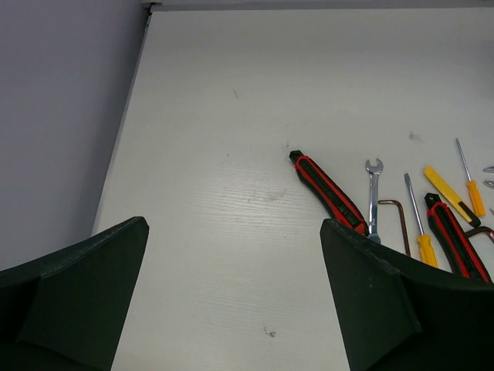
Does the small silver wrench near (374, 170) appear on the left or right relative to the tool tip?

right

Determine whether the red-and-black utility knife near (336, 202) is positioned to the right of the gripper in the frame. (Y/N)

Y.

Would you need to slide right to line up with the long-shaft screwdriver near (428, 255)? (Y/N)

Y.

